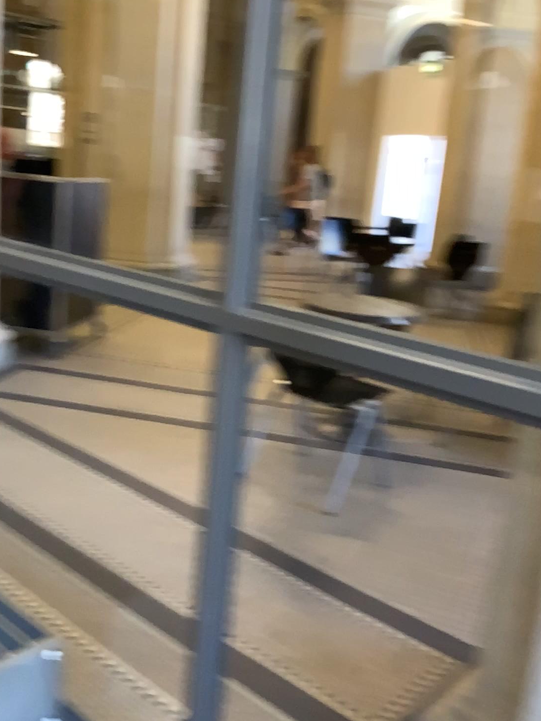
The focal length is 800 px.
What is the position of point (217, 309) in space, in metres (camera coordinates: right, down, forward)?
(-0.10, -0.09, 1.45)

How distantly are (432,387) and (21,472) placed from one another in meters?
2.67

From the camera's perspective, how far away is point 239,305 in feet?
4.62

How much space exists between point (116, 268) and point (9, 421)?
106 inches

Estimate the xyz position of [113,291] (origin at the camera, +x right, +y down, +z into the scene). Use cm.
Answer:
(-33, -15, 166)

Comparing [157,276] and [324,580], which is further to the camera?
[324,580]

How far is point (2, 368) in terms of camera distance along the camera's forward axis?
4848 millimetres

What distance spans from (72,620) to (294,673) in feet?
2.32

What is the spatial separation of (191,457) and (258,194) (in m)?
2.59

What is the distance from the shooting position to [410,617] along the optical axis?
8.77 ft

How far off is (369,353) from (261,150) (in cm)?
40

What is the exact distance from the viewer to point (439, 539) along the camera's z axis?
10.6 ft

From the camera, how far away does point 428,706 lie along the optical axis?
2.23 meters

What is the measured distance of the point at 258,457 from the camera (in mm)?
3929

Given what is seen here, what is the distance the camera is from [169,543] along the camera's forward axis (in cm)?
300

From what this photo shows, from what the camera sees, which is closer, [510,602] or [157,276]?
[157,276]

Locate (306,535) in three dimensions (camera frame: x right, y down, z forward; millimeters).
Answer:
(140, 688, 3186)

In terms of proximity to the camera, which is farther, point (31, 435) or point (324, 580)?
point (31, 435)

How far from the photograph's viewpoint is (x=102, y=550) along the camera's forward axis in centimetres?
291

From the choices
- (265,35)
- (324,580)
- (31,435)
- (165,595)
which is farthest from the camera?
(31,435)

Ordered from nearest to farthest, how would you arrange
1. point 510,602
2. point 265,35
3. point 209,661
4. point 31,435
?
1. point 265,35
2. point 209,661
3. point 510,602
4. point 31,435

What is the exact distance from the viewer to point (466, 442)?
14.3 ft

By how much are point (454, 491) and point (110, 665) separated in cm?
193
